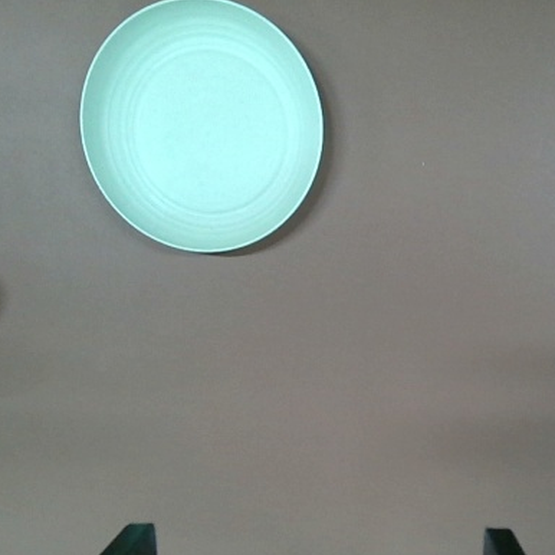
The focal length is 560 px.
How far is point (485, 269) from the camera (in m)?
0.555
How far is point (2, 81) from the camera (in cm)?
53.3
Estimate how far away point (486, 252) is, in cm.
55.2
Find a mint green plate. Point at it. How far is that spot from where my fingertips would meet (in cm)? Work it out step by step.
Where the fingertips would meet: pixel (325, 538), depth ~ 16.4 cm
Mint green plate: pixel (203, 111), depth ~ 53.2 cm
Forward = object depth - fingertip depth = 53.2 - 16.4 = 36.8 cm
Right of the fingertips ~ -14.1 cm
Down from the fingertips ~ -27.5 cm
Distance = sqrt(forward**2 + right**2 + down**2) = sqrt(36.8**2 + (-14.1)**2 + (-27.5)**2) = 48.1 cm
